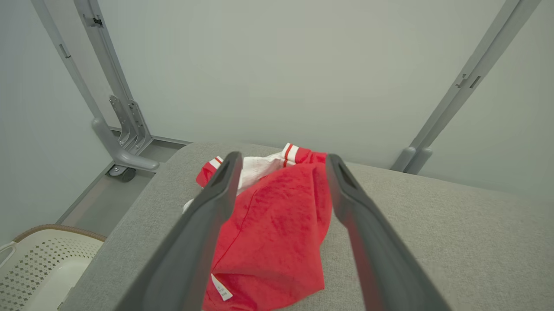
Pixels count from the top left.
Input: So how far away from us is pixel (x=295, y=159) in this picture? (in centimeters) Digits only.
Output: 22.4
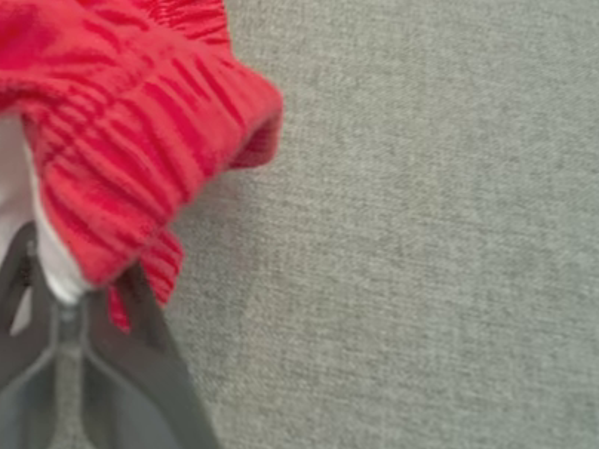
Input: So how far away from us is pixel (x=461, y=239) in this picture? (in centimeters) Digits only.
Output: 17.0
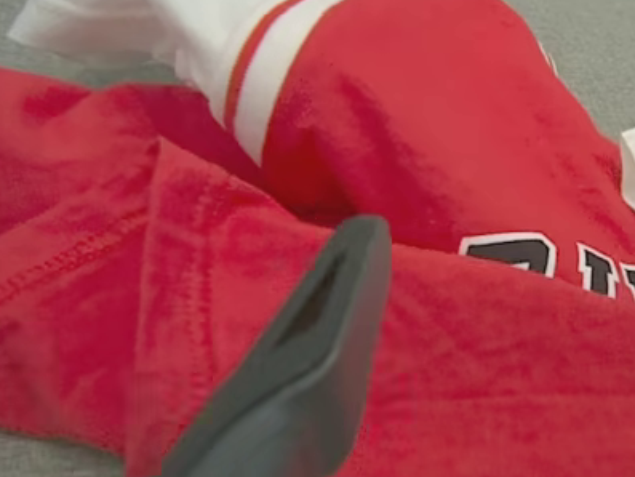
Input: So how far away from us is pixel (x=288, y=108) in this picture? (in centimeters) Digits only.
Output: 19.1
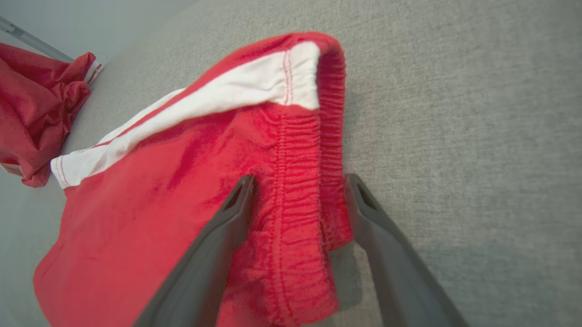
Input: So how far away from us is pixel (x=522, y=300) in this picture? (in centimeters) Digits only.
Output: 6.6
